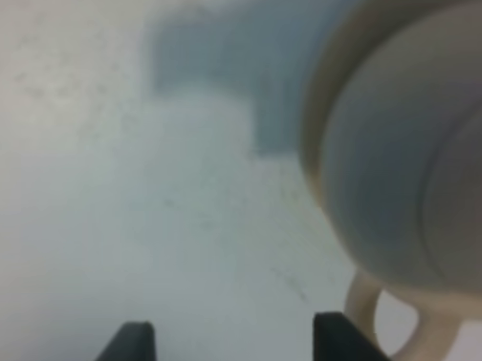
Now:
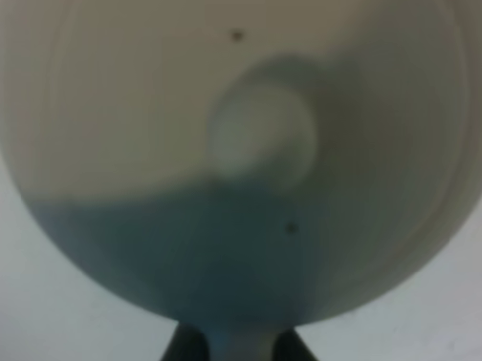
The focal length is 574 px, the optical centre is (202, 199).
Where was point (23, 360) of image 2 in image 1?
out of view
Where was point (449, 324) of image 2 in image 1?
out of view
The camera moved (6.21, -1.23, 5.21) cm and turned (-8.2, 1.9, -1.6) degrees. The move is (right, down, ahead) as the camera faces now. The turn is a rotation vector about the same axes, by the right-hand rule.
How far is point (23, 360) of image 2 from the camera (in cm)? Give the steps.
Match in image 1: out of view, so can't triangulate
Depth ≈ 19.6 cm
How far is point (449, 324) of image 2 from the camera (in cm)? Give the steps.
Match in image 1: out of view, so can't triangulate
Depth ≈ 18.5 cm
